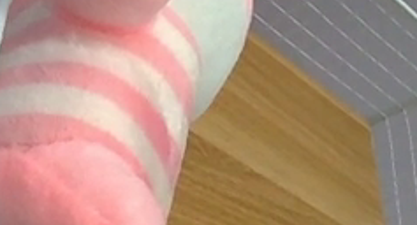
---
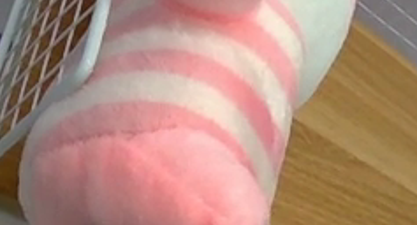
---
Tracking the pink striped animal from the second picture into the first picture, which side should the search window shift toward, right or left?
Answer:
left
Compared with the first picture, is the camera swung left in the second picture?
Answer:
yes
